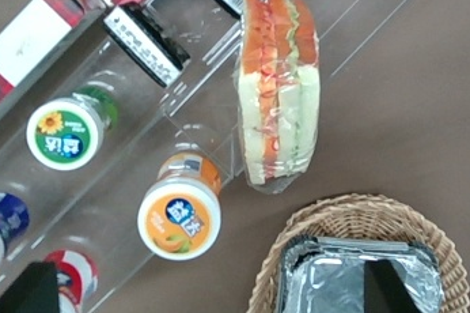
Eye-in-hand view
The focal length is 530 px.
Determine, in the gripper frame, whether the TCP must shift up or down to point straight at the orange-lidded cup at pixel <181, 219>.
down
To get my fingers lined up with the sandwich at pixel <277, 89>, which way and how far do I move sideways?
0.026m right
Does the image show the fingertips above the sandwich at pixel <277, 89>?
no
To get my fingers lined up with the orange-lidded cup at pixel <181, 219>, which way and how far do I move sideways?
0.036m left
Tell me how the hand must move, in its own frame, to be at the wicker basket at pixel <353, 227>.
0.117m right, 0.145m down and 0.378m forward
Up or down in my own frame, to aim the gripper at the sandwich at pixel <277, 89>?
up
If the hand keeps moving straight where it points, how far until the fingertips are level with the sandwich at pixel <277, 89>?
0.166m
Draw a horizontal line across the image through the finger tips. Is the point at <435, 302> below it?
yes
